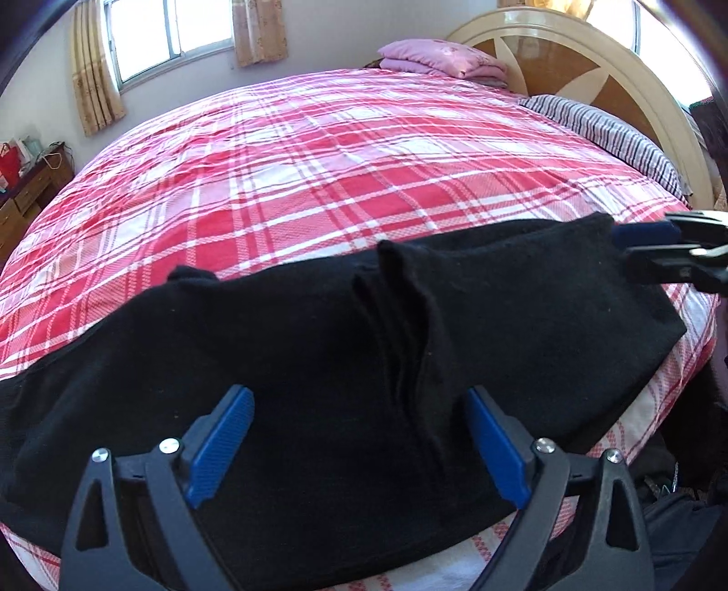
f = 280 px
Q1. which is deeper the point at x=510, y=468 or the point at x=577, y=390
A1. the point at x=577, y=390

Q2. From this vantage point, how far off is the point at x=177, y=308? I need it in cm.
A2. 11.4 cm

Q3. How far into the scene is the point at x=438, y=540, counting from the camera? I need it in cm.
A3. 7.8 cm

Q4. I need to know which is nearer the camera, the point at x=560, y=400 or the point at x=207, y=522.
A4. the point at x=207, y=522

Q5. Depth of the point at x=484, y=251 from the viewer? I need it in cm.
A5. 13.3 cm

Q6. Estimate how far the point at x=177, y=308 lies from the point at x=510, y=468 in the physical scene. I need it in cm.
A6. 14.8 cm

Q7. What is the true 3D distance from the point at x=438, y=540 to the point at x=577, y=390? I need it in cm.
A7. 9.3 cm

